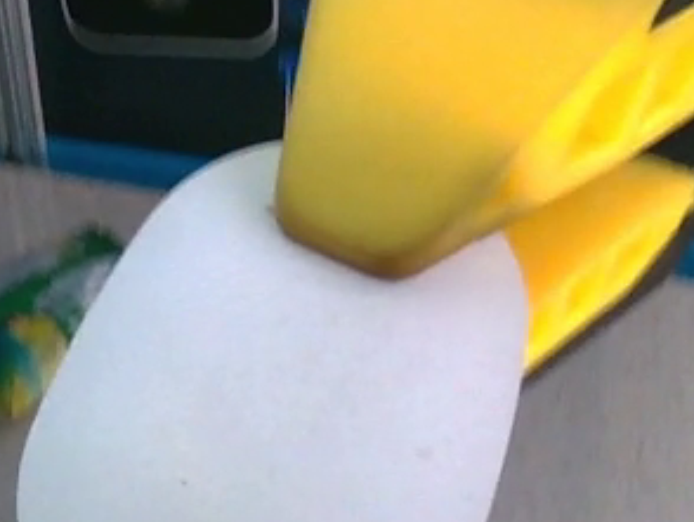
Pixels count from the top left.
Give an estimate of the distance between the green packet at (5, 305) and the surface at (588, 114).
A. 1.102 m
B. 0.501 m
B

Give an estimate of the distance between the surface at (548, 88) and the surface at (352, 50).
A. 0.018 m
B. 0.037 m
A

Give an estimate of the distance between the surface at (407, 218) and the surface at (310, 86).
0.016 m

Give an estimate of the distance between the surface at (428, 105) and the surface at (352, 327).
0.022 m

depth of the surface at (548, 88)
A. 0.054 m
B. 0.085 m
B

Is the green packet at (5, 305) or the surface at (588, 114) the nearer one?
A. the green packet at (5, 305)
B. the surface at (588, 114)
B

